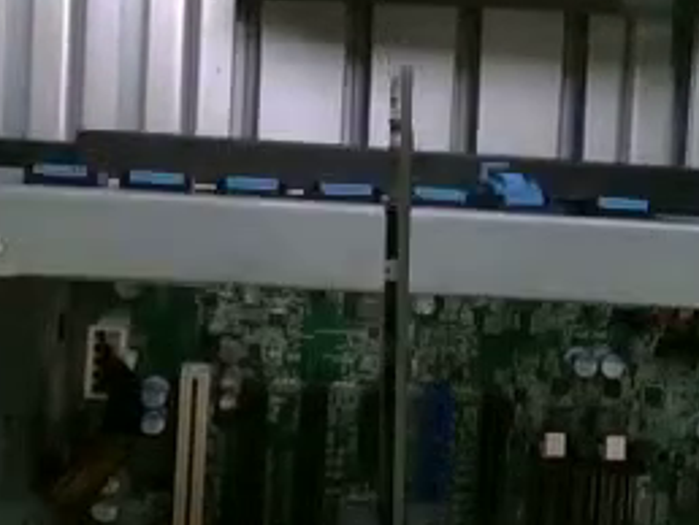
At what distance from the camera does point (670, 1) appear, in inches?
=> 15.2
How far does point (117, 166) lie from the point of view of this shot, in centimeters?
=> 35.4
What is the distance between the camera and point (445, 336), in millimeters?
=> 372
